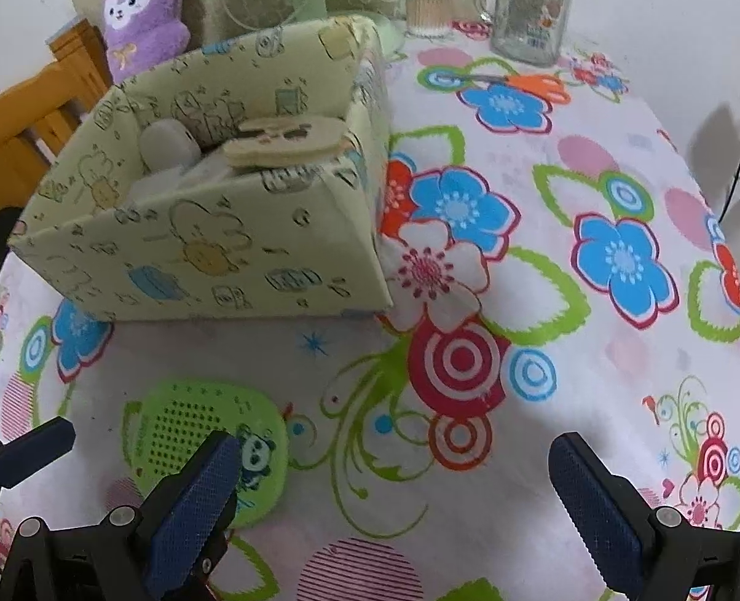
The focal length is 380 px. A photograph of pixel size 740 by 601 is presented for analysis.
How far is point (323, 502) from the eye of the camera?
0.509ft

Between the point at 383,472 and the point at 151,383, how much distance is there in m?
0.142

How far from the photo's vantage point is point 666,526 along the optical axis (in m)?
0.051

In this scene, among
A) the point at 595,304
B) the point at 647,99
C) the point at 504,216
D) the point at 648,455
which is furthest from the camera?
the point at 647,99

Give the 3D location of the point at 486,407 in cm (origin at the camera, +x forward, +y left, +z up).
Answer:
(16.8, -5.5, -5.1)

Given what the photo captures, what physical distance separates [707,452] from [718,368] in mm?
56

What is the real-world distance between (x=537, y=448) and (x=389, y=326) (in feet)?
0.315

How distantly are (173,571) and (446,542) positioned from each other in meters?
0.121

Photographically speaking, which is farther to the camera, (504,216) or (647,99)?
(647,99)

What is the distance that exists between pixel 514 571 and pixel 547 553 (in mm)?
18

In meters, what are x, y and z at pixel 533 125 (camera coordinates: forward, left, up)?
(0.267, -0.130, 0.146)

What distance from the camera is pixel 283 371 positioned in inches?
7.39

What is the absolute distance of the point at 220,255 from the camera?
0.463ft

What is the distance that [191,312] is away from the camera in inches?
7.47

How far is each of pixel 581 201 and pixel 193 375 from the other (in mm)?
266

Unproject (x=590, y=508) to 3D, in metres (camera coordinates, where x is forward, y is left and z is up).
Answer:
(0.075, -0.057, -0.053)

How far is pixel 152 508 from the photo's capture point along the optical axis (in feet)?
0.225

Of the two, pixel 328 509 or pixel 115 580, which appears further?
pixel 328 509

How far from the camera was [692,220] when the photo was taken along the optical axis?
0.694 feet

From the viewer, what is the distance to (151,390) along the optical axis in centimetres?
19.0

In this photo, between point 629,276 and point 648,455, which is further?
point 629,276

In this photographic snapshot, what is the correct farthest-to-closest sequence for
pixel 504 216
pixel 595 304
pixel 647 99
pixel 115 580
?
pixel 647 99 → pixel 504 216 → pixel 595 304 → pixel 115 580

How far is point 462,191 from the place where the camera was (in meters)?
0.234
